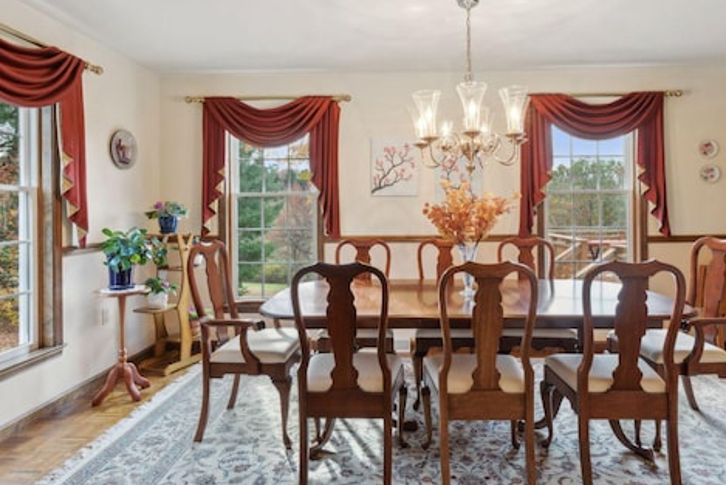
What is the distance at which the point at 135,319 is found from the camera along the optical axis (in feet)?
14.1

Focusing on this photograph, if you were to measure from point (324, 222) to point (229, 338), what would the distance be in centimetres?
162

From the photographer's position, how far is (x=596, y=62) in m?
4.19

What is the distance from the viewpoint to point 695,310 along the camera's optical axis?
228 cm

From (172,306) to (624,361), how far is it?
325cm

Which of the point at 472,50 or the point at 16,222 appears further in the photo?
the point at 472,50

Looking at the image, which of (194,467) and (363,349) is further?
(363,349)

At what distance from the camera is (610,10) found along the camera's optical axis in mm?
3089

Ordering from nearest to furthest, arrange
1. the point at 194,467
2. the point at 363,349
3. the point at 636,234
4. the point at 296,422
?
1. the point at 194,467
2. the point at 296,422
3. the point at 363,349
4. the point at 636,234

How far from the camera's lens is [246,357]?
2590 millimetres

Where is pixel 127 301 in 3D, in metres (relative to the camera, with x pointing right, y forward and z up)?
(-1.91, 4.19, -0.48)

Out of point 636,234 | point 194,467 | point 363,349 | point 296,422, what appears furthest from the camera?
point 636,234

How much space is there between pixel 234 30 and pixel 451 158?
203cm

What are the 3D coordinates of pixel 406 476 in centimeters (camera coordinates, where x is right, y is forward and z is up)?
(20, 232, -108)

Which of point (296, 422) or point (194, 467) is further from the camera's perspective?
point (296, 422)

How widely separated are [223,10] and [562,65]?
2805 mm

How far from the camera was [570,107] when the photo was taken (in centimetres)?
428

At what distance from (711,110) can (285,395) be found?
4299mm

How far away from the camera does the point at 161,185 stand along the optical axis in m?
4.73

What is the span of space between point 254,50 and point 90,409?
279 centimetres

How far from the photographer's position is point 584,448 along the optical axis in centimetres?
206

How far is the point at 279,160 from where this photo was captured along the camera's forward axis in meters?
4.72

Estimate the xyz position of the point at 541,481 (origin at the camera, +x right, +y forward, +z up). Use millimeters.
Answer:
(810, 2244, -1082)
